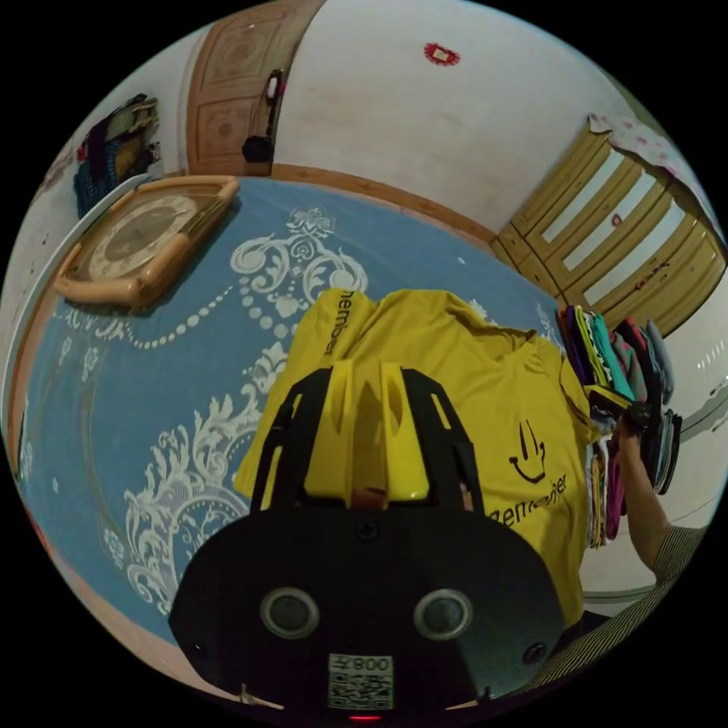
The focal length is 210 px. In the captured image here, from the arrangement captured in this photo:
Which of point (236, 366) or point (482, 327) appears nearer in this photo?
point (236, 366)

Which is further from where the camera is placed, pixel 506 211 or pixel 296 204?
pixel 506 211

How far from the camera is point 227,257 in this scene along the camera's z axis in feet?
1.215

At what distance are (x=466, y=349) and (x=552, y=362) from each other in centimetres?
44.2

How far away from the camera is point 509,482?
1.199 feet

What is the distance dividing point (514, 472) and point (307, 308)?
56.1 cm

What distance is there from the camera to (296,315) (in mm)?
373

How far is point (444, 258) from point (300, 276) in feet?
1.477

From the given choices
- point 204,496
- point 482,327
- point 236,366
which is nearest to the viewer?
point 204,496

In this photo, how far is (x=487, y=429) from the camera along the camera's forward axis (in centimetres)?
39.4

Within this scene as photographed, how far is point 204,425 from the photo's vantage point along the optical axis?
25.6 cm

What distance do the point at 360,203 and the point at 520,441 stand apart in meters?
0.842

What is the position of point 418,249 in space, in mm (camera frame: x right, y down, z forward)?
(151, -358, 572)

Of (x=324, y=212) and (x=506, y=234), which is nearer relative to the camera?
(x=324, y=212)

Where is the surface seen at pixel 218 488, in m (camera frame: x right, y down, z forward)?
(-0.212, 0.168, 0.230)

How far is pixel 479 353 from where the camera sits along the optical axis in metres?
0.472

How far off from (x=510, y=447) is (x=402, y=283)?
1.514 feet

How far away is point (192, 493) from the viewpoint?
212 millimetres

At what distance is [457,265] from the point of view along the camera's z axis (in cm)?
61.0

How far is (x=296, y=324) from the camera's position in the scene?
366 millimetres

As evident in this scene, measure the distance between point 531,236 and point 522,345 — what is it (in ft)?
8.551

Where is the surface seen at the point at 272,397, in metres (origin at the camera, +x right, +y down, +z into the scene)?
(-0.141, 0.041, 0.296)

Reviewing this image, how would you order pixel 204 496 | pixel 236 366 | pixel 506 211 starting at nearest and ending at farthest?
pixel 204 496
pixel 236 366
pixel 506 211
